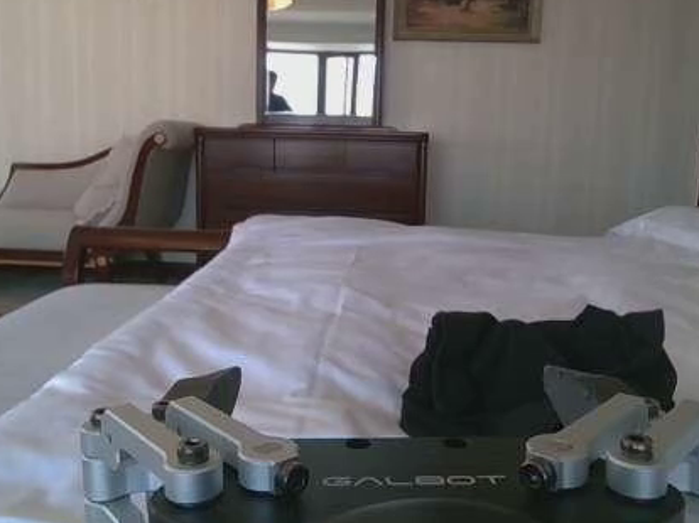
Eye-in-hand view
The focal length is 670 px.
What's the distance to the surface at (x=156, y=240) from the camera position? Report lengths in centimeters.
Estimated at 182.4 centimeters.

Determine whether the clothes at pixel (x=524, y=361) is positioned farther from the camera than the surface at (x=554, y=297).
No

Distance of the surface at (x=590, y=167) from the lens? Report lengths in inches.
Its depth is about 142.5 inches.

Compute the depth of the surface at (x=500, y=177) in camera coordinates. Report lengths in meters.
Looks like 3.657 meters.

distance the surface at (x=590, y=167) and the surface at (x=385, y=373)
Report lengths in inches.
That's roughly 128.8 inches.

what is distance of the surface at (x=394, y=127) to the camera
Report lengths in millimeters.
It's about 3621 millimeters away.

